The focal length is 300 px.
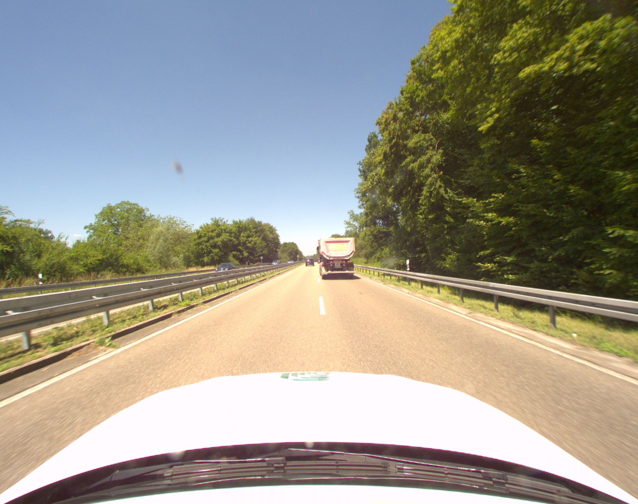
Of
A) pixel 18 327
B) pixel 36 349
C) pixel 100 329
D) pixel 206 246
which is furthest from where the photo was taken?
pixel 206 246

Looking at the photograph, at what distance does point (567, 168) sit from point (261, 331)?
881 centimetres

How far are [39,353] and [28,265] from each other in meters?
20.9

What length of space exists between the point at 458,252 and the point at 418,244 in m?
10.8

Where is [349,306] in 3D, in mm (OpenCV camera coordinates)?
(936, 1745, 9896)

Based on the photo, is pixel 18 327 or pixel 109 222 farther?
pixel 109 222

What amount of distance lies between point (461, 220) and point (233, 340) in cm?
1277

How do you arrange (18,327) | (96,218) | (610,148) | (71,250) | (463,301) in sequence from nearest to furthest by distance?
(18,327) → (610,148) → (463,301) → (71,250) → (96,218)

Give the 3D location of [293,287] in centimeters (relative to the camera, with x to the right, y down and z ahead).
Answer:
(-150, 199, 1703)

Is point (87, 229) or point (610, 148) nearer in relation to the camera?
point (610, 148)

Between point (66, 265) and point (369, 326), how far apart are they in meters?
26.5

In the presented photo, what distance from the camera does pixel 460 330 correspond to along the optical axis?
6452 mm

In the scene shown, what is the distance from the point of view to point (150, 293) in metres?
8.32

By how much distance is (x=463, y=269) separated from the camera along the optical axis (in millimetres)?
14295

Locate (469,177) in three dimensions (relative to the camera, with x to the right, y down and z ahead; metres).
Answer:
(5.68, -2.78, 12.05)

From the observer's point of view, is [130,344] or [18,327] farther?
[130,344]

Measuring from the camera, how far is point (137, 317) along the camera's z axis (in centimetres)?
783

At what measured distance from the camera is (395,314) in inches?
332

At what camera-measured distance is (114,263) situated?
29.2 metres

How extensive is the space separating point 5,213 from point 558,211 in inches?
1269

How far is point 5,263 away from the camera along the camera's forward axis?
64.8ft

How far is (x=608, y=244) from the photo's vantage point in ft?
23.8

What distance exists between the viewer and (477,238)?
488 inches
